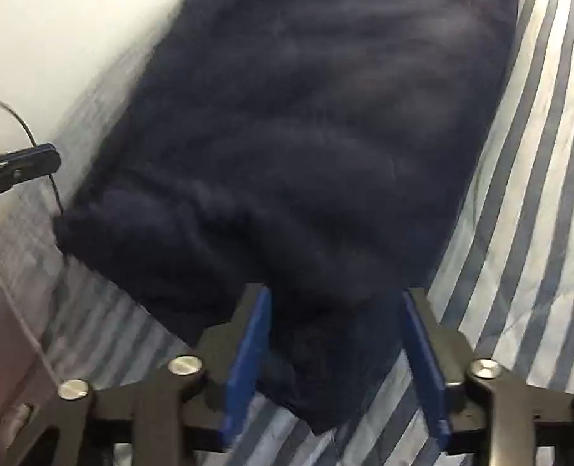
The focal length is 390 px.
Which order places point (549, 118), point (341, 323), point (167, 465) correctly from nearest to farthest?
point (167, 465), point (341, 323), point (549, 118)

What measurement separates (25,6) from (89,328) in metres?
0.352

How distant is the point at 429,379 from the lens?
0.260 ft

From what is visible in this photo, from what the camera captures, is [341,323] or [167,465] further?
[341,323]

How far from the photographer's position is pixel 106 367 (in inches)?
10.79

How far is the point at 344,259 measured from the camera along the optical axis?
0.512 feet

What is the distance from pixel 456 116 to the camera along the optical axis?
172 mm

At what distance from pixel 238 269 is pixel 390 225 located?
6.9 cm

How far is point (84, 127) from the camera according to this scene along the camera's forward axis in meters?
0.434

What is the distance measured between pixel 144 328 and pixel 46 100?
0.314 meters

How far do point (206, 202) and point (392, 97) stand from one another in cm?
10.3

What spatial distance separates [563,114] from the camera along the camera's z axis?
21.1 centimetres

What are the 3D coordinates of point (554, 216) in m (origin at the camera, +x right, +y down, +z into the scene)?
(0.155, -0.006, 0.191)

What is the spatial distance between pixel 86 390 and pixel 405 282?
0.411 ft

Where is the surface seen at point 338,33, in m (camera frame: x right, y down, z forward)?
(0.028, -0.116, 0.207)

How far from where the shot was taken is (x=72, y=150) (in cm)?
42.1

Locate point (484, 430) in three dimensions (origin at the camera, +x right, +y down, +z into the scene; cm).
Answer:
(3.6, 4.0, 6.2)

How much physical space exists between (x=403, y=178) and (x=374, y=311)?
58 millimetres

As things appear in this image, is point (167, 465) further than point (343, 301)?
No

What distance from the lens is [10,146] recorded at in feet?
1.217

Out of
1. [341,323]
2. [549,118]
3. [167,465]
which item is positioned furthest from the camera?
[549,118]

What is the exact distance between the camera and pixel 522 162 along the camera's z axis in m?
0.212

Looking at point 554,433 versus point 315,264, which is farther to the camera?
point 315,264
